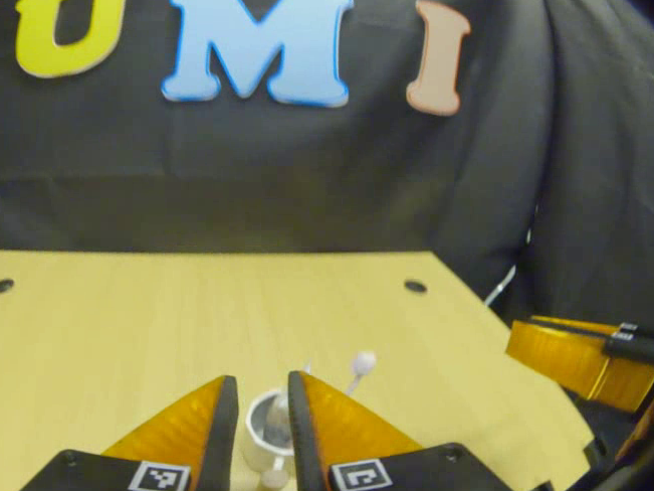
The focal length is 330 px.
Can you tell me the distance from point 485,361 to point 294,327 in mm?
348

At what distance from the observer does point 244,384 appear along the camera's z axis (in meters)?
0.354

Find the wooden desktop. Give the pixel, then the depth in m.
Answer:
[99, 349], 0.328 m

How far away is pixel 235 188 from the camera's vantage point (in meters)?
0.664

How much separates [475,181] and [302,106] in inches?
18.12

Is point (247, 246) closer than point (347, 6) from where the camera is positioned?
No

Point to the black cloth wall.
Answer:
[220,178]

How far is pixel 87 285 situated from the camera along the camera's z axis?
1.394ft

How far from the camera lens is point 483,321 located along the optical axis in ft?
1.909

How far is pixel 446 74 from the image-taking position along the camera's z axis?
0.567 meters

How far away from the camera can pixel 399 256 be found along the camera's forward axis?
2.437ft

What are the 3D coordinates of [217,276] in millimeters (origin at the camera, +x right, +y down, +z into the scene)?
(-192, 63, 535)

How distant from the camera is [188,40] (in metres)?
0.451

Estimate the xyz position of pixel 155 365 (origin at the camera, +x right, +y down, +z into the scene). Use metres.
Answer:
(-0.213, 0.180, 0.339)

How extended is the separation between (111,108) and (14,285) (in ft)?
1.492

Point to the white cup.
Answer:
(261, 441)

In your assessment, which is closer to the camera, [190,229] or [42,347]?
[42,347]

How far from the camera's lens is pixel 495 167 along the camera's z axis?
2.293 feet

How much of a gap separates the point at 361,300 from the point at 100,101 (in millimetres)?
696
